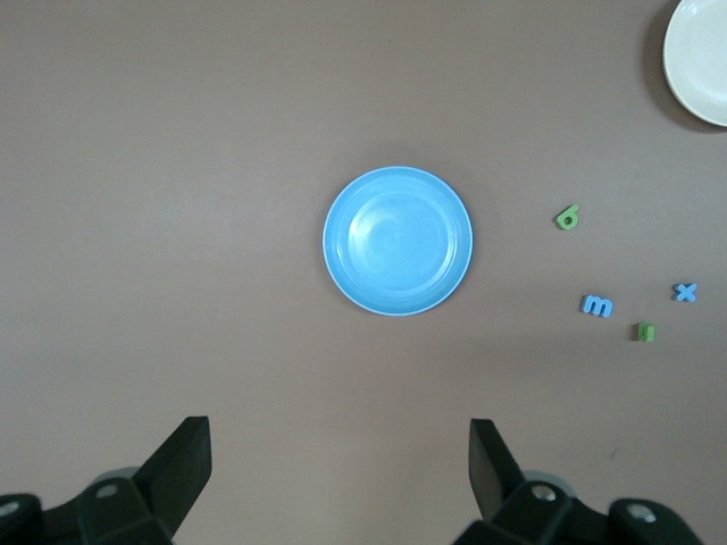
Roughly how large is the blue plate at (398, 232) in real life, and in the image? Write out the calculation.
Real size ≈ 19.9 cm
Edge pixels: (397, 166), (397, 315)
Size in pixels = 315 - 166 = 149 px
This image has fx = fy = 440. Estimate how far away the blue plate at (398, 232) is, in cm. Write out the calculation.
Distance from the camera = focal length × real size / size in pixels = 440 × 19.9 / 149 = 58.8 cm
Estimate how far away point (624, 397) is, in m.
0.613
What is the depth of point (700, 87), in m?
0.569
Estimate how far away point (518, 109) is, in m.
0.593
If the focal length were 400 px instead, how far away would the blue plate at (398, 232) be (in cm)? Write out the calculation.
Distance from the camera = focal length × real size / size in pixels = 400 × 19.9 / 149 = 53.4 cm
